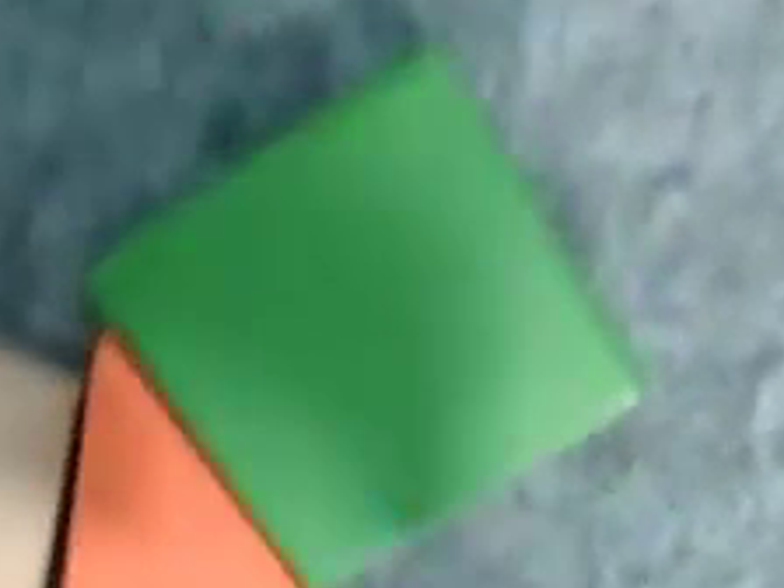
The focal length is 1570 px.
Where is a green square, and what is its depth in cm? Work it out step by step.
Position in the image: (365, 320)
Endpoints: (195, 432), (543, 217)
Apparent size = sqrt((543 - 195)^2 + (432 - 217)^2) = 409 px
True size: about 3.5 cm
Depth = focal length * true size / apparent size = 1570 * 3.5 / 409 = 13.4 cm
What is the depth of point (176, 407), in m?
0.14
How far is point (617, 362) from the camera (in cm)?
13.4
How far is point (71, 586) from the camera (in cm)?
14.2
